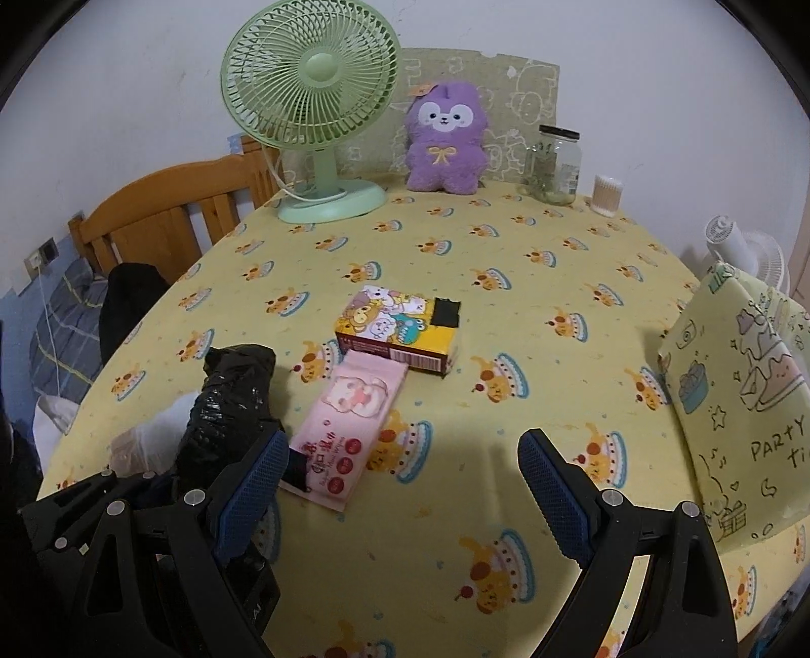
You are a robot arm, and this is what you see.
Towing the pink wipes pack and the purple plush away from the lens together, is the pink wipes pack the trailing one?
yes
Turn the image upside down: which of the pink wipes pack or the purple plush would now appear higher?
the pink wipes pack
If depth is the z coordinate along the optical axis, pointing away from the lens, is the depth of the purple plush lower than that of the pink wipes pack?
no
